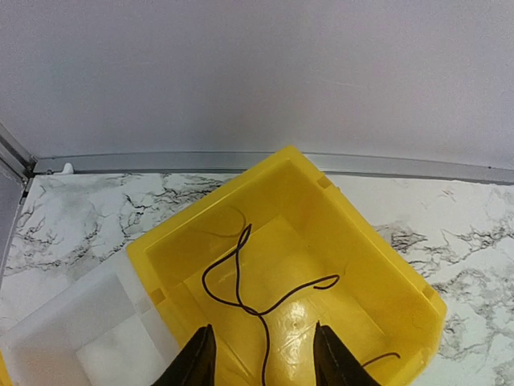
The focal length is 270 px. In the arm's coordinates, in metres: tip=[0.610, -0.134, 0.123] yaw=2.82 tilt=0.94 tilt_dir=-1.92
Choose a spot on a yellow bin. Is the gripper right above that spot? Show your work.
Yellow bin: pixel (309, 236)
Going straight down, the gripper lands at: (261, 339)
Gap right in the image ≈ 0.037 m
Gap up in the image ≈ 0.073 m
Image right, in the arm's axes = (cos(yaw), sin(yaw)) = (cos(2.82), sin(2.82)) = (-0.949, 0.316)
Image up, in the arm's axes = (-sin(yaw), cos(yaw)) = (-0.316, -0.949)
Move = gap right * image right + gap up * image up = 0.037 * (-0.949, 0.316) + 0.073 * (-0.316, -0.949) = (-0.058, -0.058) m
Goal = tip + move = (0.610, -0.134) + (-0.058, -0.058) = (0.552, -0.192) m
Length of the move = sqrt((-0.058)^2 + (-0.058)^2) = 0.082 m
Lined up (within 0.02 m)? 0.082 >= 0.02, so no
